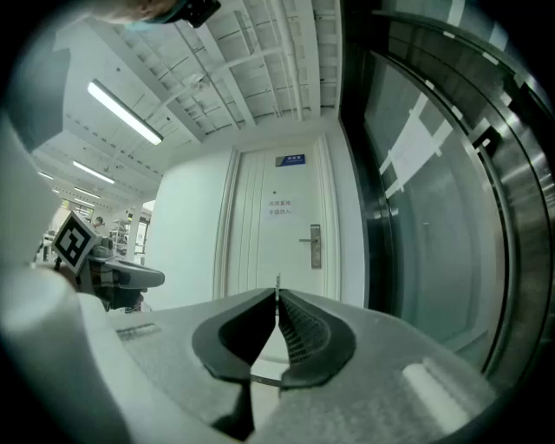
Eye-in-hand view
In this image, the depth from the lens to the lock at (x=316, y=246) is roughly 95.6 cm.
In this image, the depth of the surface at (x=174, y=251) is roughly 125.6 cm.
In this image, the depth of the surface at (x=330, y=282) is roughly 83.8 cm.
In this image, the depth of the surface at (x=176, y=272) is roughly 118.3 cm.
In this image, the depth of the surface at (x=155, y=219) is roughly 149.8 cm.
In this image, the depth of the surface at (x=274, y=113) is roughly 136.4 cm.
